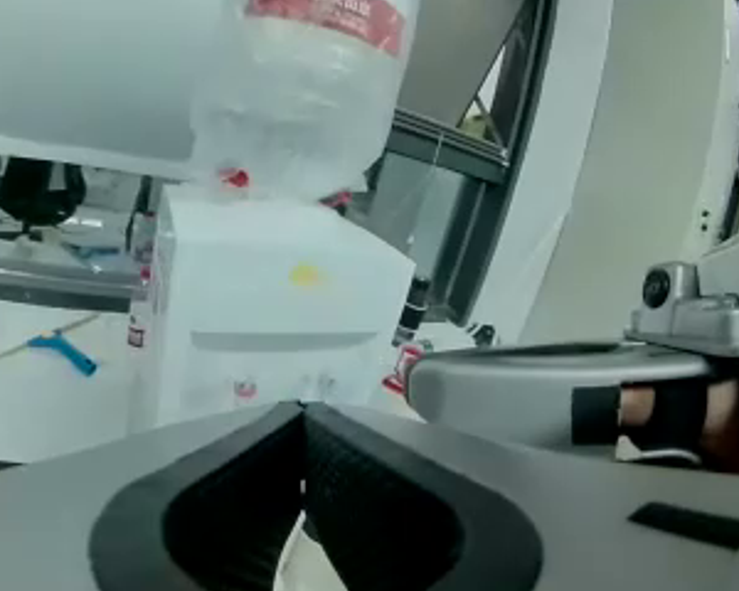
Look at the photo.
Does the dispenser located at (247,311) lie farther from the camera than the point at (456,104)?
No.
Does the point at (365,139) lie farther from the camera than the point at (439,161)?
No.
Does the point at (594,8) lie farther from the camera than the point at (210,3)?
Yes.
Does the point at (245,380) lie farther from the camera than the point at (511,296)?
No.
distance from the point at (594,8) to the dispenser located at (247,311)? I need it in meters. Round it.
1.67 metres.
